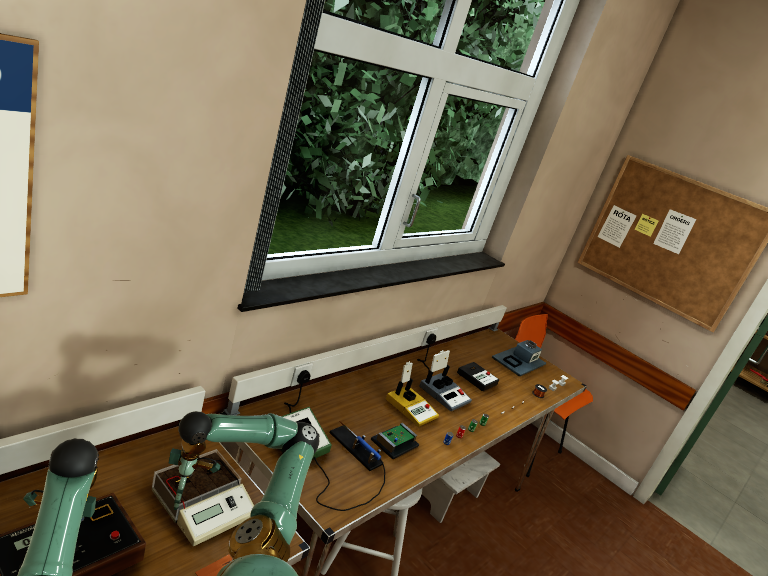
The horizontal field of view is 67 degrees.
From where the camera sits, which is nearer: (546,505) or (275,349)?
(275,349)

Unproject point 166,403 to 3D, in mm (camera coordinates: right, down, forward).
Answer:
(-669, 355, 1785)

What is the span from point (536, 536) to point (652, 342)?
130.5 cm

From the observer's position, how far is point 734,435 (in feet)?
15.459

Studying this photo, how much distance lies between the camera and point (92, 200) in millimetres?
1396

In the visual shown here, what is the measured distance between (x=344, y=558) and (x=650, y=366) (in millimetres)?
2068

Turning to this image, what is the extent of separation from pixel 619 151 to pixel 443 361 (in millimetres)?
1796

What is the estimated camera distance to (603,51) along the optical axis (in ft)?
9.158

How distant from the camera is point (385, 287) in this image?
245.7cm

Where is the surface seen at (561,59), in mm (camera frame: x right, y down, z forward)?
(843, -1086, 2759)

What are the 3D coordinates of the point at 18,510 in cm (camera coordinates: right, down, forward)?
(-93.6, 57.0, 148.8)

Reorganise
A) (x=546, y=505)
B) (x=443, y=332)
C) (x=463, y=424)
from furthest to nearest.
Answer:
(x=546, y=505)
(x=443, y=332)
(x=463, y=424)

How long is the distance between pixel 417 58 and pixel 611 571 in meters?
2.649

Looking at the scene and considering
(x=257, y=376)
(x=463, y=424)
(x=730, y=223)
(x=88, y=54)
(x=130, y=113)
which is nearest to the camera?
(x=88, y=54)

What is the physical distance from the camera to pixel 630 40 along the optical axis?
9.615 ft

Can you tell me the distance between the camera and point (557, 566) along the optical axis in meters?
2.888

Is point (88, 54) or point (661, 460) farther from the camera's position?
point (661, 460)

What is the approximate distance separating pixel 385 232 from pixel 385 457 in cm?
93.9

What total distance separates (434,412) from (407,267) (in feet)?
2.183

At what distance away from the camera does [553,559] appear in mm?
2923

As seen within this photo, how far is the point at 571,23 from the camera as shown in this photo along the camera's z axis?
2.707 metres

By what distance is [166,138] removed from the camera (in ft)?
4.764

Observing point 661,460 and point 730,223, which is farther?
point 661,460
